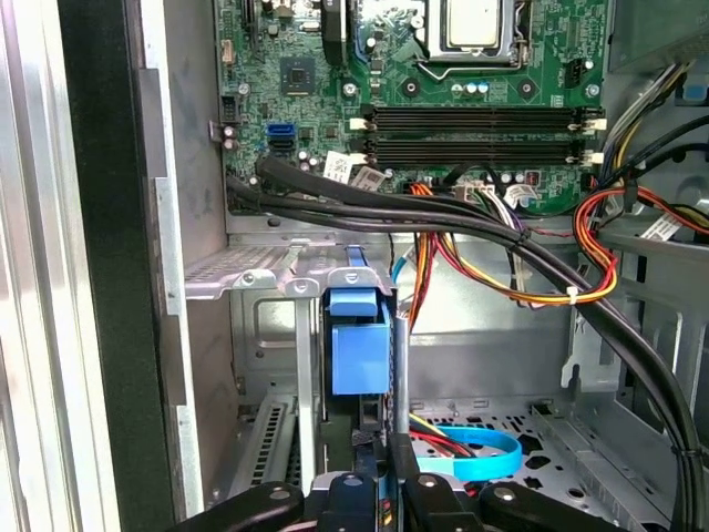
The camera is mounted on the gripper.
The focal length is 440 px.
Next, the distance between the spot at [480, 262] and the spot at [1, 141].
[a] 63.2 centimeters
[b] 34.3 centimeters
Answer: [b]
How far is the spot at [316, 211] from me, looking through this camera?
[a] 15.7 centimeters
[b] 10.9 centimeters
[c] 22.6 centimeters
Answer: [c]
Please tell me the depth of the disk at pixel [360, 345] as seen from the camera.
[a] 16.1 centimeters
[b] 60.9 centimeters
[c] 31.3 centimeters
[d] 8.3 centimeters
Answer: [a]
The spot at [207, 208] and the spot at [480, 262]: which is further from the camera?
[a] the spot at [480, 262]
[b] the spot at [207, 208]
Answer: [a]
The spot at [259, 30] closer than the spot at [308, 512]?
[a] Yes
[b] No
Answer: [b]
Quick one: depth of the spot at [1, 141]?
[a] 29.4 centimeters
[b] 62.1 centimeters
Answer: [a]
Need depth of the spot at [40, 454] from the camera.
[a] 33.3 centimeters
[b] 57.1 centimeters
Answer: [a]
